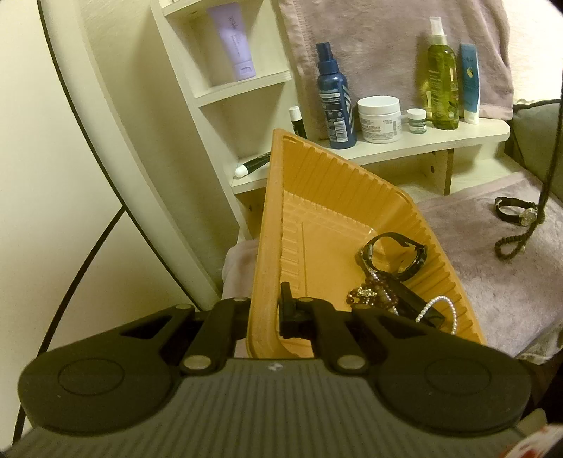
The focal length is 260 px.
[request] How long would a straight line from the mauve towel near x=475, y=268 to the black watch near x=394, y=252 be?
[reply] 10.8 cm.
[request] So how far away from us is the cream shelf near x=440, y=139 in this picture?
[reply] 30.3 cm.
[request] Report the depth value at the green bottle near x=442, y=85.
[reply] 28.1 cm.
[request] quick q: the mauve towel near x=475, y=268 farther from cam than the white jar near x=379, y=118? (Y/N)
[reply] N.
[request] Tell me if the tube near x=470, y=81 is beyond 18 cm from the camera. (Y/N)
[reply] Y.
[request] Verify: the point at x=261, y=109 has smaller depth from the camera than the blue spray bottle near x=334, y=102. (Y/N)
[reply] N.
